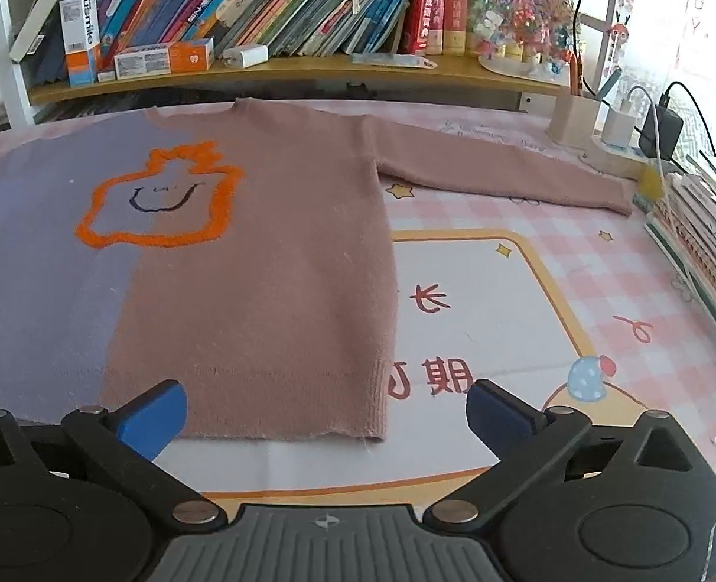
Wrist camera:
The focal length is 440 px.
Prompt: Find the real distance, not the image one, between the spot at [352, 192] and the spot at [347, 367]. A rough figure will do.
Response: 18 cm

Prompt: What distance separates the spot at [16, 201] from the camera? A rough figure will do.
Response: 35 cm

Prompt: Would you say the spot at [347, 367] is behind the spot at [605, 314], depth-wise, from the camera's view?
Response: nope

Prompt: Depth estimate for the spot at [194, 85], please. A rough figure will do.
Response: 72 cm

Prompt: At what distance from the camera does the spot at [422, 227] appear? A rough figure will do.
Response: 36 cm

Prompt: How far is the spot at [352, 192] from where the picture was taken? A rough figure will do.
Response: 37 cm

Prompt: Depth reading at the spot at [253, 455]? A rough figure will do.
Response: 21 cm

